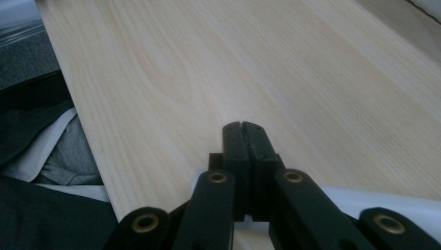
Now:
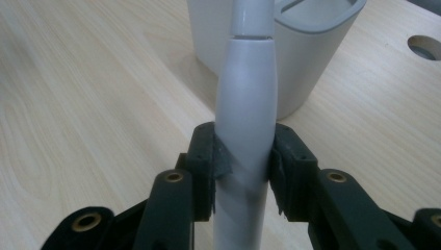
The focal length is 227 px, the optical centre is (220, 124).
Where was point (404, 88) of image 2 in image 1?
out of view
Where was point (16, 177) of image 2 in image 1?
[138, 71]
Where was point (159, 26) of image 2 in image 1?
out of view
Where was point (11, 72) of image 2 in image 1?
out of view
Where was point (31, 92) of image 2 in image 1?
out of view
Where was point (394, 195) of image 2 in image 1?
out of view
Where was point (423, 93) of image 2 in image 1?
out of view
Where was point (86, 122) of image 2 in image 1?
[222, 20]
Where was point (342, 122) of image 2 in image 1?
out of view
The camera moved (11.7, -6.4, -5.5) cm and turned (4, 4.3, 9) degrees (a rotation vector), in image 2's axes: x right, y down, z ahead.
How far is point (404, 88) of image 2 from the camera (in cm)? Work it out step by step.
In image 1: out of view, so can't triangulate
Estimated depth ≈ 26.4 cm
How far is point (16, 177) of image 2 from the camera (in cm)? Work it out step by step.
In image 1: (138, 71)
Lens distortion: small
Without the rotation = (138, 71) rotated by (-4, -4.3, -9) degrees = (113, 101)
Parallax in x = 113 − 16 = 97 px
Pixels from centre = 113 − 220 = -107 px
Depth = (focal length × move right − pixels from centre × move ahead) / parallax = (227 × 11.7 − (-107) × (-5.5)) / 97 = (2655.9 − 588.5) / 97 = 2067.4 / 97 = 21.3 cm
